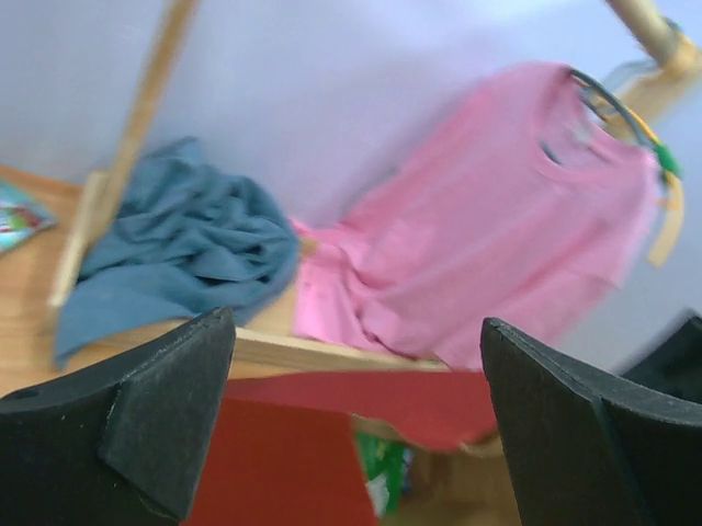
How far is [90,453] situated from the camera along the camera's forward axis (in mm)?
70

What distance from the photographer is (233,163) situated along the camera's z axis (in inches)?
25.59

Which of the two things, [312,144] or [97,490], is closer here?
[97,490]

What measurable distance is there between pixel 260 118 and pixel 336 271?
0.949ft

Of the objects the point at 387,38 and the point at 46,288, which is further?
the point at 387,38

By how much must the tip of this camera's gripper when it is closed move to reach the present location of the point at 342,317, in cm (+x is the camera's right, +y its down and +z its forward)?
(-2.4, 6.3, 54.8)

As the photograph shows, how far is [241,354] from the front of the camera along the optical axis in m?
0.536

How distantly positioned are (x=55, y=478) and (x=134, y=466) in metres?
0.022

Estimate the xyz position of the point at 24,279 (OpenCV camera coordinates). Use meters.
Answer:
(-0.361, 0.014, 0.458)

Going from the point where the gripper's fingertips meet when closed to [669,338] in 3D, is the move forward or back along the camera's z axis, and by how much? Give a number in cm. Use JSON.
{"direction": "forward", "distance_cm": 13.9}

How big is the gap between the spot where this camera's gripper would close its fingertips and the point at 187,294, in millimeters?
407

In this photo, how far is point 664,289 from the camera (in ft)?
2.571

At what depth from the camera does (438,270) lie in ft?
2.051

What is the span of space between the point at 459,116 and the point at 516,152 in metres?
0.148

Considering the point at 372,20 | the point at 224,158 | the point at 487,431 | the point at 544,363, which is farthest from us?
the point at 224,158

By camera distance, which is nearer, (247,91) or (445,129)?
(247,91)

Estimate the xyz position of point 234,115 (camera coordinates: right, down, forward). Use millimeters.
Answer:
(-172, -211, 593)

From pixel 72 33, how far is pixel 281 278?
36.2 cm

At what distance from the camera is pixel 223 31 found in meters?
0.509

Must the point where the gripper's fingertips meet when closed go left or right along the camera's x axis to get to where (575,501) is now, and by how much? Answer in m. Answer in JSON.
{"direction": "right", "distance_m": 0.043}

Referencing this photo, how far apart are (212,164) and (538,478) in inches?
24.96

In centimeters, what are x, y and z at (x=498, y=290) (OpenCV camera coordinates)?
(18.9, 3.2, 57.4)

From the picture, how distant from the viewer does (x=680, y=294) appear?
764mm

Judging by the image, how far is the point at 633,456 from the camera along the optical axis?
6.5 centimetres

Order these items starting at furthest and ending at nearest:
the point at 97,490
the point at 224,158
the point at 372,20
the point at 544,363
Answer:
the point at 224,158 > the point at 372,20 > the point at 544,363 > the point at 97,490

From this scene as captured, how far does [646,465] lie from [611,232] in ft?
1.551

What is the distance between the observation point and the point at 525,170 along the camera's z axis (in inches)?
22.53
